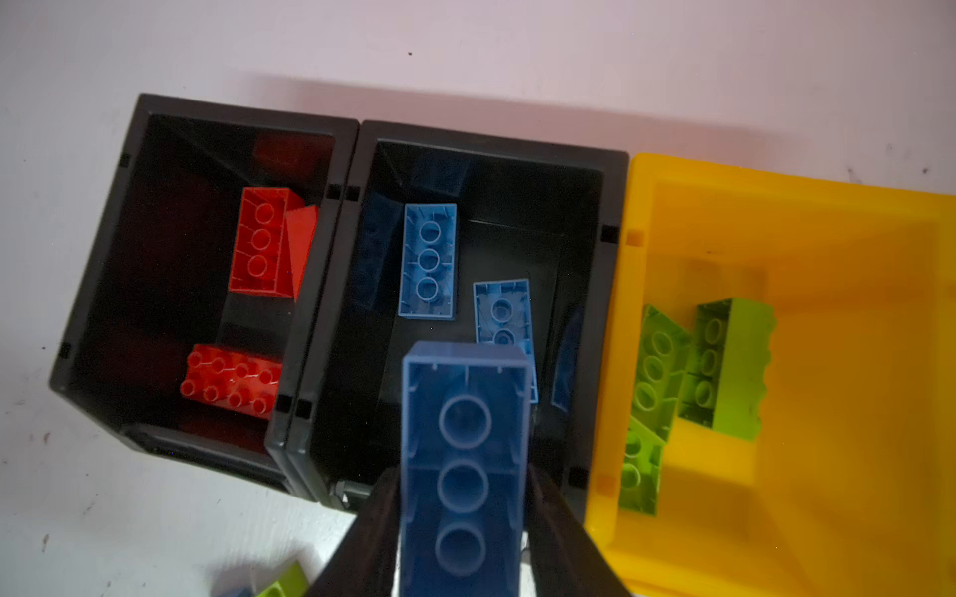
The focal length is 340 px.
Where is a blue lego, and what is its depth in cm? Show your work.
Position in the image: (464, 414)
Edge pixels: (402, 468), (525, 471)
Size in pixels = √((525 − 402)² + (471 − 468)²) = 123 px
Real size ≈ 3.1 cm
Depth = focal length × real size / size in pixels = 340 × 3.1 / 123 = 8.6 cm
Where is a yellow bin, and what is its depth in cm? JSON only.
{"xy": [837, 466], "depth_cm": 14.4}
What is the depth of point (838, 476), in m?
0.144
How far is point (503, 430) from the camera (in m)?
0.088
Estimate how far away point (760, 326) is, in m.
0.165
